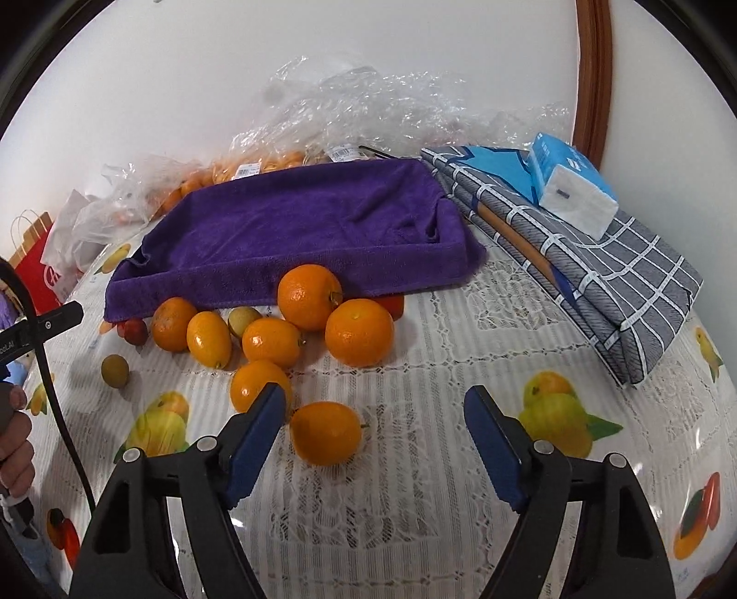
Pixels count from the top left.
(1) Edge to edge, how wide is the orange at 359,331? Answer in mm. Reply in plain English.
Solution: The real width of the orange at 359,331 is roughly 38 mm.
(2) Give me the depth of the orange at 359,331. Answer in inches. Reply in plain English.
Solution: The distance from the camera to the orange at 359,331 is 6 in.
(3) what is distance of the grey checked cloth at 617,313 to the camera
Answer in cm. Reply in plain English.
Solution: Along the camera's viewing axis, the grey checked cloth at 617,313 is 13 cm out.
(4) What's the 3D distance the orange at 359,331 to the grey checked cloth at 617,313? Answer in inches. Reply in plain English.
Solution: The 3D distance between the orange at 359,331 and the grey checked cloth at 617,313 comes to 7 in.
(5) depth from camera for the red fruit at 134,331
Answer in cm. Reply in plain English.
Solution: Along the camera's viewing axis, the red fruit at 134,331 is 18 cm out.
